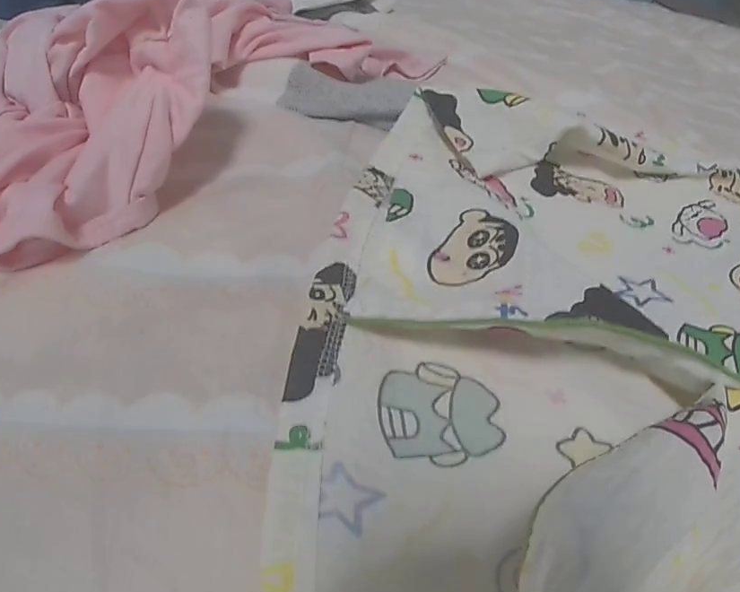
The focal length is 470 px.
Looking at this photo, is the surface at <271, 525> or the surface at <608, 359> farther from where the picture was taken?
The surface at <608, 359> sits farther back.
how far away is the surface at <487, 70> from the camera in this shot
(Unit: inches)
Depth: 15.7 inches.
What's the camera depth reading for the surface at <450, 462> in inches?
5.9 inches or so.
the surface at <552, 396> further than 20 inches from cam
(Y/N)
N
Say which is nearer to the lens: the surface at <719, 68> or the surface at <221, 1>.
The surface at <221, 1> is nearer.
